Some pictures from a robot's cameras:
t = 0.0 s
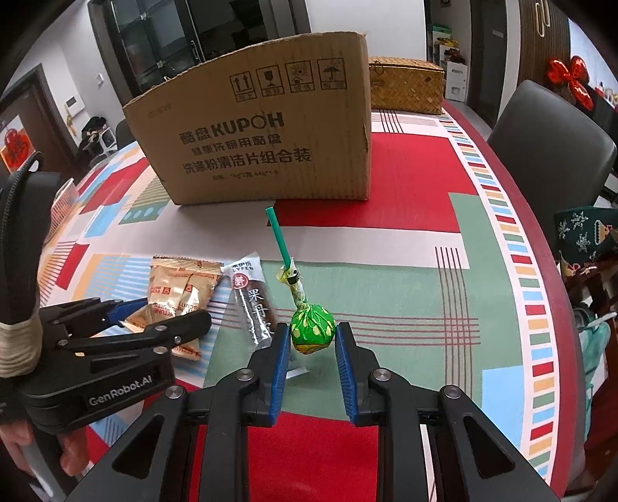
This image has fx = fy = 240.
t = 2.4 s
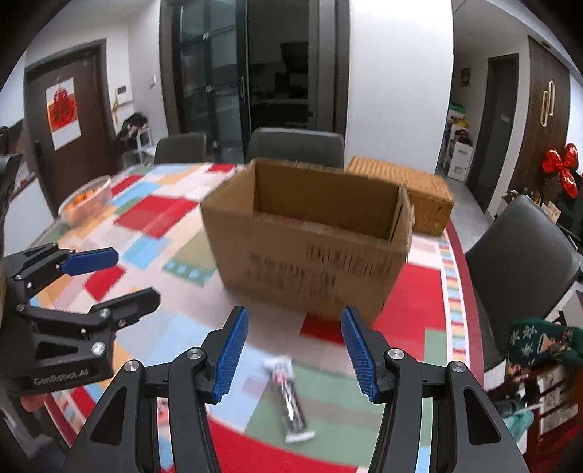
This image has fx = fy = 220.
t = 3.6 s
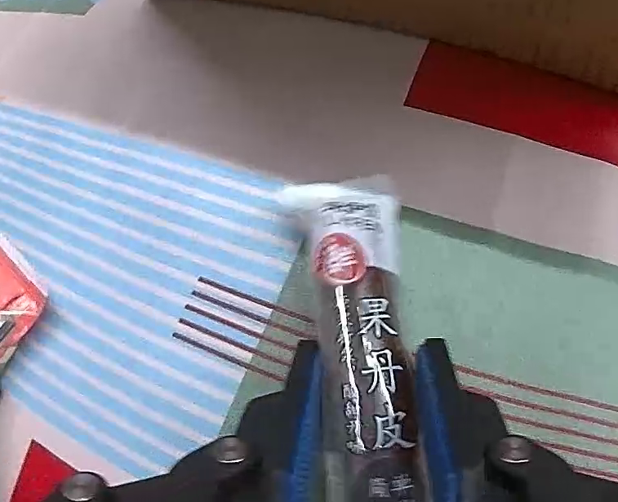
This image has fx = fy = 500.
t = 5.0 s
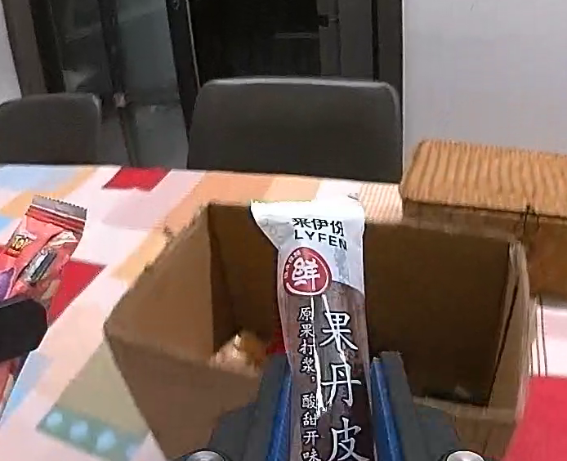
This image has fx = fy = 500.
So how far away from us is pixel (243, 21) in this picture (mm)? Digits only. 1692
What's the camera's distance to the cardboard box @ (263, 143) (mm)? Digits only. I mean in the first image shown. 173
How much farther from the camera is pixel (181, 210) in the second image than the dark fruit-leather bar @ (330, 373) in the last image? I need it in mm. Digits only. 405
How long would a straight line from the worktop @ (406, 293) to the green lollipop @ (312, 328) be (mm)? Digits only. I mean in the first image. 84
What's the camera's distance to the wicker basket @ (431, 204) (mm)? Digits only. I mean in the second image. 399
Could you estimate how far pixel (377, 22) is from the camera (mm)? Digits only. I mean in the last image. 1291
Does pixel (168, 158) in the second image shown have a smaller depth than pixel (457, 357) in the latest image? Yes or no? No
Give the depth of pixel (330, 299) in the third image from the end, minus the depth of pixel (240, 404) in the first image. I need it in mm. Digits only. 196
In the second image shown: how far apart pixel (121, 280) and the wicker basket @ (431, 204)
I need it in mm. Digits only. 646
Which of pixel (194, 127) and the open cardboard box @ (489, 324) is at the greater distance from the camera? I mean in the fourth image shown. pixel (194, 127)
